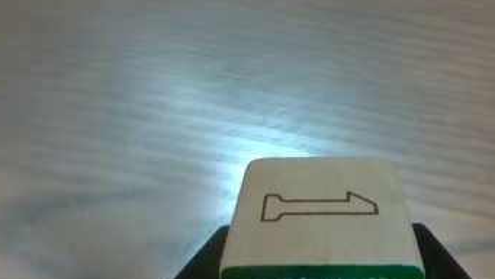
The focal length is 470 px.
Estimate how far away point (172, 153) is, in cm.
22.6
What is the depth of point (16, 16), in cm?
20.0
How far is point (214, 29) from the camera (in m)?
0.208
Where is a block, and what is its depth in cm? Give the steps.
Pixel: (320, 269)
Edges: (224, 252), (418, 252)
Size in pixels = 418 - 224 = 194 px
Physical size: about 2.9 cm
Distance = focal length * physical size / size in pixels = 470 * 2.9 / 194 = 7.0 cm
